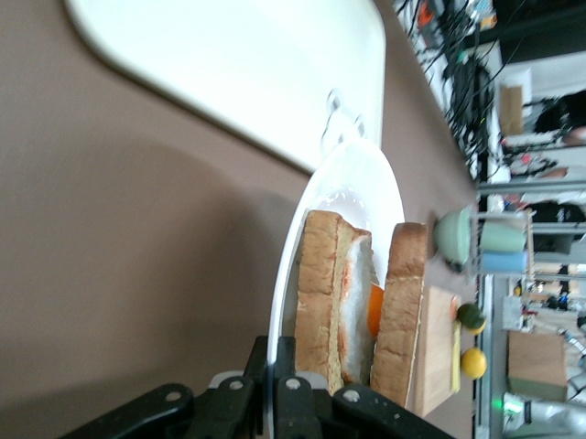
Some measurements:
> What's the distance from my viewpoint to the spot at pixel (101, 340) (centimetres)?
About 18.4 cm.
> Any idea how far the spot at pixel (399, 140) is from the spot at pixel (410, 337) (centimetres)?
About 47.5 cm.
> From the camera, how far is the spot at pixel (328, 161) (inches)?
About 6.7 in.
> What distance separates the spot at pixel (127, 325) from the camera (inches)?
About 7.7 in.
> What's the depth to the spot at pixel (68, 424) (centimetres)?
About 17.0 cm.
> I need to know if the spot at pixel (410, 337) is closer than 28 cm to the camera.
Yes.
